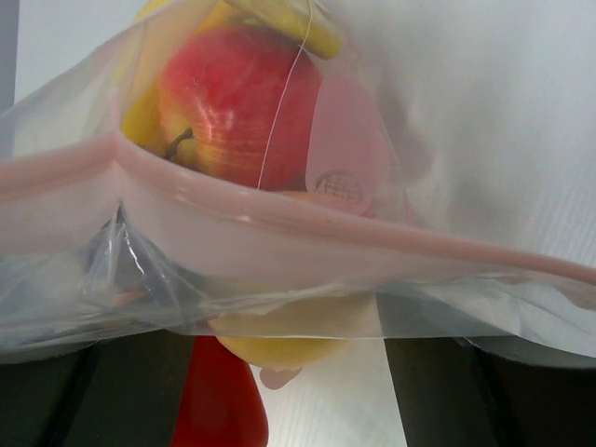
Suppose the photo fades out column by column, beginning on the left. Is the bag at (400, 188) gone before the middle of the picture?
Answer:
No.
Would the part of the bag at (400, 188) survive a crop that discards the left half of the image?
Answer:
Yes.
